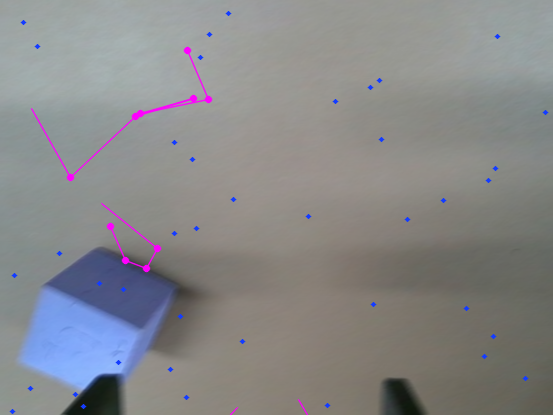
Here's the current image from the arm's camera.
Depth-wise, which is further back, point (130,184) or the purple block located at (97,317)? Point (130,184)
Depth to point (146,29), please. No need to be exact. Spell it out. Twenty-six centimetres
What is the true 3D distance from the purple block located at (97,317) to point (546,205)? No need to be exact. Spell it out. Twenty-seven centimetres
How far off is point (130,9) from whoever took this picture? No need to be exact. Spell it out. Twenty-six centimetres
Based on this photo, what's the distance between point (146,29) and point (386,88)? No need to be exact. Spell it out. Fourteen centimetres
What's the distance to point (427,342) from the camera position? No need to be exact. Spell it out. Twenty-nine centimetres
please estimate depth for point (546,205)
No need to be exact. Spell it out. Twenty-six centimetres
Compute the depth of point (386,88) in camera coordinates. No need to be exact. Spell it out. Twenty-six centimetres
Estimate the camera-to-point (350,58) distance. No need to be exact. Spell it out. Twenty-five centimetres
